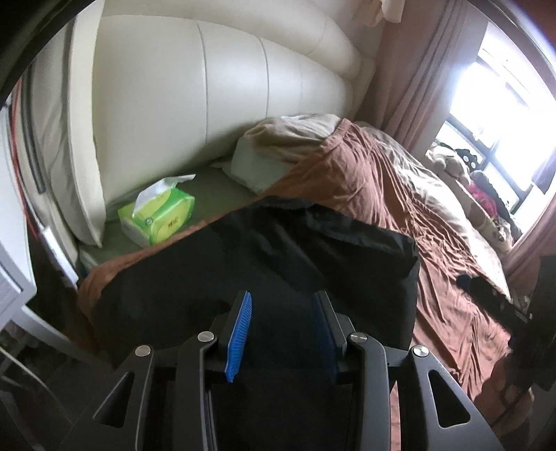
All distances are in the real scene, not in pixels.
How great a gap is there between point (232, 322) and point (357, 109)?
160.4 cm

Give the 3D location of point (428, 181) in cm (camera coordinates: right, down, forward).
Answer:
(84.7, -33.5, 96.0)

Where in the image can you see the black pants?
(264, 270)

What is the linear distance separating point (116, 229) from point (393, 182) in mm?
864

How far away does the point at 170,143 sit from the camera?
36.1 centimetres

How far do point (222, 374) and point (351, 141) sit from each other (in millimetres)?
722

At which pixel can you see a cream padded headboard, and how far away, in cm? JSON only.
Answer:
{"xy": [215, 97], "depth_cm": 37.7}

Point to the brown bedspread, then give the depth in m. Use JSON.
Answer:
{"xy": [399, 208], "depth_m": 0.684}

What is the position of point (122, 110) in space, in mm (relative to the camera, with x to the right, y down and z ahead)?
(-261, -217, 233)

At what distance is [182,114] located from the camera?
1.123 feet

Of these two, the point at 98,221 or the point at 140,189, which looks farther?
the point at 140,189

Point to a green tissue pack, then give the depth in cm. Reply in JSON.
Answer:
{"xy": [158, 215], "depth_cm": 31.5}

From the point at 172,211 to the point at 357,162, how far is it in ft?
1.449

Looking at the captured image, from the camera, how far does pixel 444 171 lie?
45.69 inches

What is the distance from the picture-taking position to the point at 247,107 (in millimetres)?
470

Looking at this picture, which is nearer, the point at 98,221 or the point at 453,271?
the point at 98,221

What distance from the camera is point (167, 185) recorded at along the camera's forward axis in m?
0.325

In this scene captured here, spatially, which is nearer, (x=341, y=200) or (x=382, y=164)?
(x=341, y=200)

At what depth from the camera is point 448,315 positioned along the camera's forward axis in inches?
17.62

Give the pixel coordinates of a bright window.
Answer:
[504, 104]

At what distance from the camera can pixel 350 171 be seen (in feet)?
1.535

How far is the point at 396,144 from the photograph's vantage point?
1064 mm

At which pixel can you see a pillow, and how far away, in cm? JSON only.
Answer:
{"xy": [264, 166], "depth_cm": 49.3}
